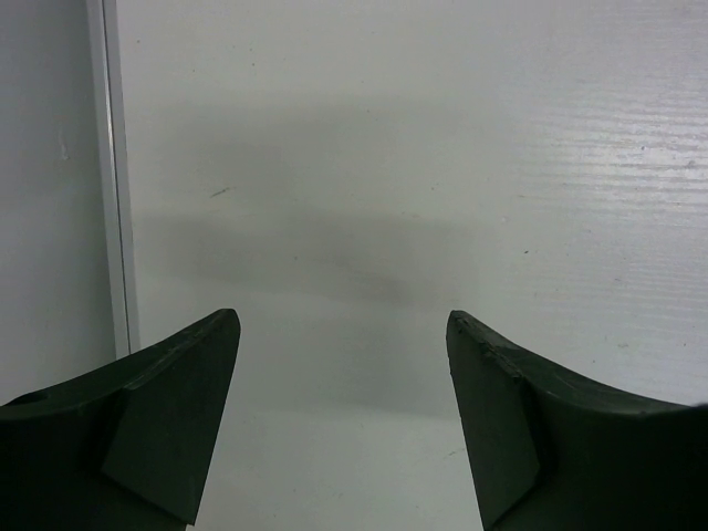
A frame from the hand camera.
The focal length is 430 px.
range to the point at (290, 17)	18 centimeters
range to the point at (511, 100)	16 centimeters
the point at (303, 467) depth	23 centimeters
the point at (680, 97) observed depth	15 centimeters
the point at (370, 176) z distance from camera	19 centimeters
